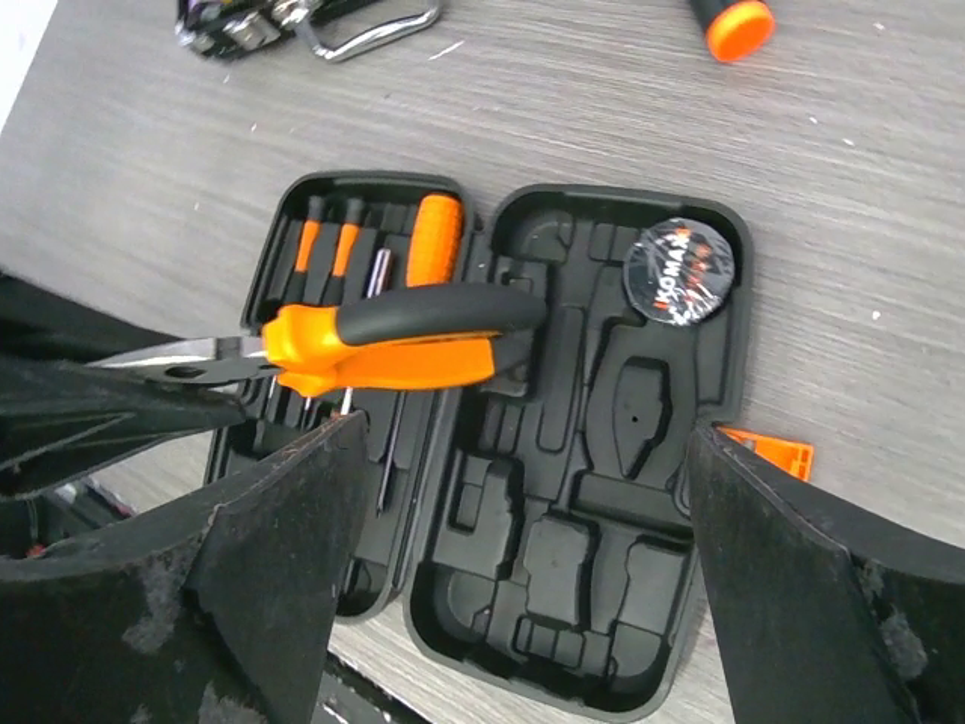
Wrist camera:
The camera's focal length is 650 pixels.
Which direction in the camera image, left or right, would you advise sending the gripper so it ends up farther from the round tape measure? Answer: Left
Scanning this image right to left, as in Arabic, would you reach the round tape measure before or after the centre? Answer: Before
